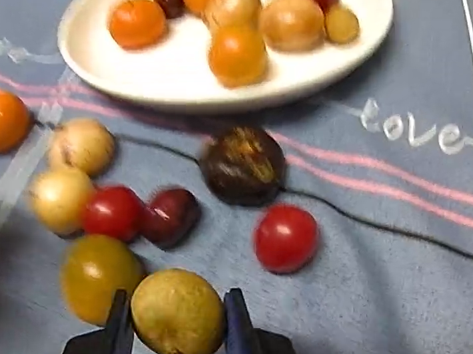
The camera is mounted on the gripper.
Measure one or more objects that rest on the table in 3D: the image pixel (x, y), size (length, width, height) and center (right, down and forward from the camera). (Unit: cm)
- red tomato: [286, 237], [2.9, 2.6, 2.1], [2.3, 3.0, 18.8] cm

